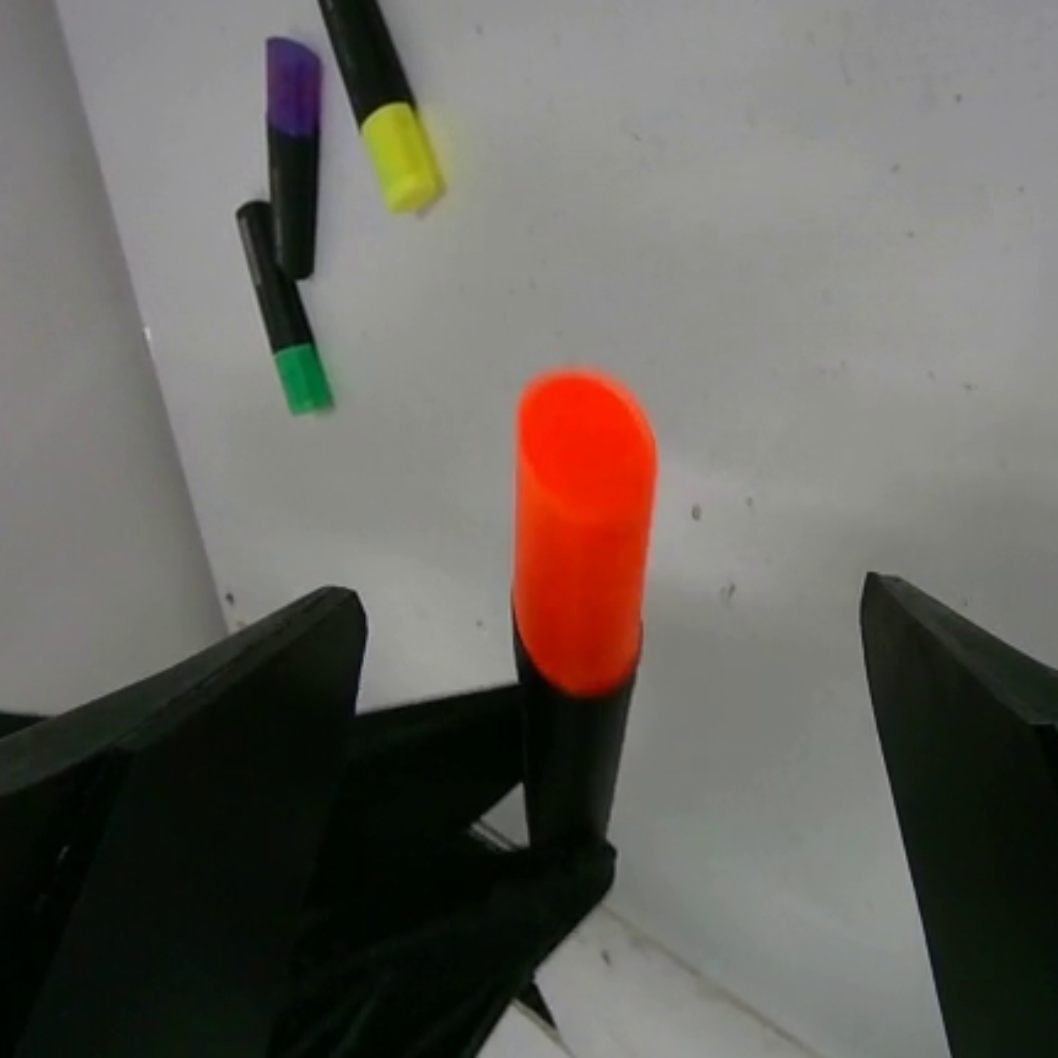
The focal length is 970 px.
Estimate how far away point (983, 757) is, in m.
0.096
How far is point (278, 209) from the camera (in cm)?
43.1
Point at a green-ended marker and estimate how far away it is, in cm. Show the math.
Pixel: (300, 369)
Edge pixels: (247, 205), (313, 411)
Size in pixels = √((313 − 247)² + (411 − 205)²) = 216 px
True size ≈ 10.3 cm
Depth = focal length × true size ÷ size in pixels = 970 × 10.3 ÷ 216 = 46.3 cm
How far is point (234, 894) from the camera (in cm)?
10.2
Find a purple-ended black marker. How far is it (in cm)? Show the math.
Pixel: (293, 65)
Edge pixels: (292, 39), (298, 278)
Size in pixels = √((298 − 292)² + (278 − 39)²) = 239 px
True size ≈ 10.4 cm
Depth = focal length × true size ÷ size in pixels = 970 × 10.4 ÷ 239 = 42.2 cm
